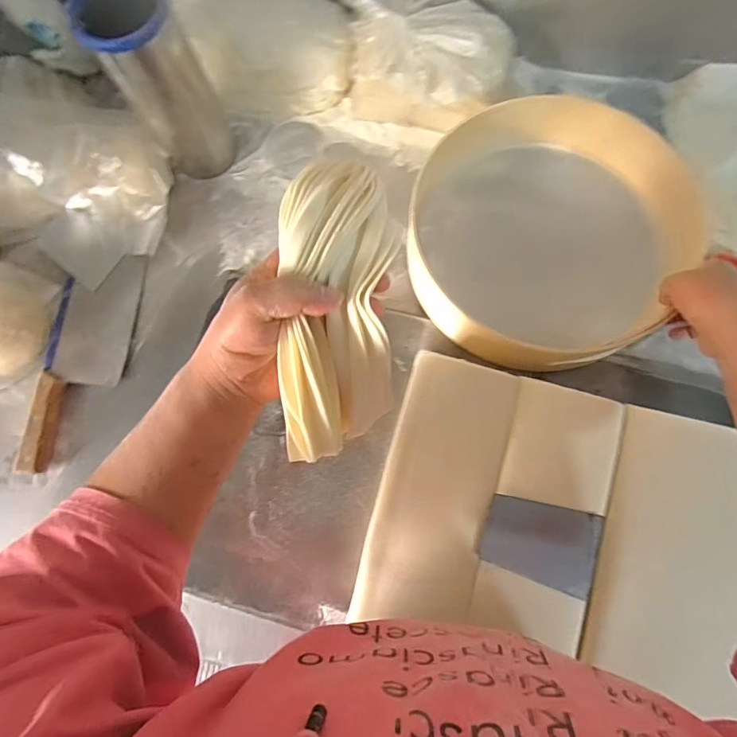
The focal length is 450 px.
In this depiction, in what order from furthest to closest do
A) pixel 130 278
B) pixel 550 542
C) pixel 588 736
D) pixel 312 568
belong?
pixel 130 278, pixel 312 568, pixel 550 542, pixel 588 736

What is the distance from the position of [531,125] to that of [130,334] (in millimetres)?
530

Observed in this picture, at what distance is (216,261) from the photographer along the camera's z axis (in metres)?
0.563

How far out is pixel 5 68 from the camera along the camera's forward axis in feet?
1.779

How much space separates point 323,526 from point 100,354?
334mm

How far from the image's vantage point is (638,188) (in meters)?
0.511

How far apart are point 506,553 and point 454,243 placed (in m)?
0.370

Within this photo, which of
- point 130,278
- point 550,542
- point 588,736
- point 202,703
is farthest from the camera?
point 130,278

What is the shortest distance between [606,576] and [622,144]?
1.464ft

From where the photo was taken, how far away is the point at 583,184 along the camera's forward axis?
536 millimetres

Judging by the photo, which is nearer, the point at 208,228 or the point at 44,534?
the point at 44,534

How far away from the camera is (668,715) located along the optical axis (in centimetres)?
25.0

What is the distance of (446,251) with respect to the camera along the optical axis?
58.2 centimetres

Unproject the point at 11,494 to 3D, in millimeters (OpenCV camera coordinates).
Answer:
(-415, 147, 527)

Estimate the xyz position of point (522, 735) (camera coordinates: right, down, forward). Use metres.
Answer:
(0.069, 0.165, 0.204)

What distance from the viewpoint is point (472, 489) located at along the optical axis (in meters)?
0.412

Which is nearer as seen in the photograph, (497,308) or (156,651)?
(156,651)

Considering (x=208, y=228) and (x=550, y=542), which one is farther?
(x=208, y=228)

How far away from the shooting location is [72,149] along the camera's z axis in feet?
1.685

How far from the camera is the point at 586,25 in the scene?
0.532 m

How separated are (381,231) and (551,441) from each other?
0.833ft

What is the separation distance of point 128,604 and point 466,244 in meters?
0.511

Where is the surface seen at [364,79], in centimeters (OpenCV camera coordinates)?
(-0.5, -33.3, 52.3)
